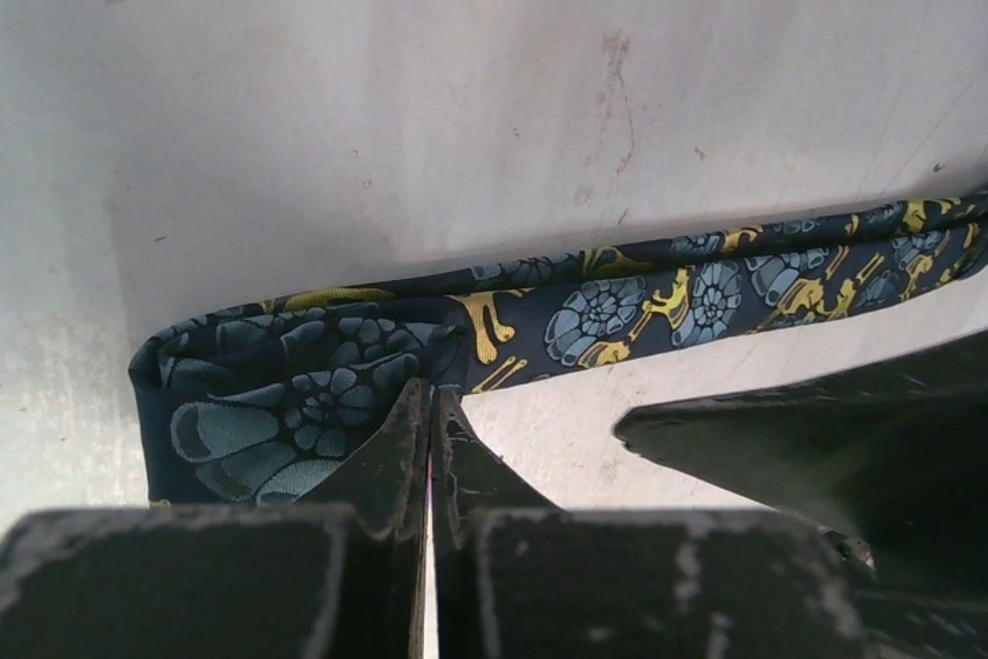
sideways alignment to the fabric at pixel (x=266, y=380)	3.6 cm left
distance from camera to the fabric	13.2 cm
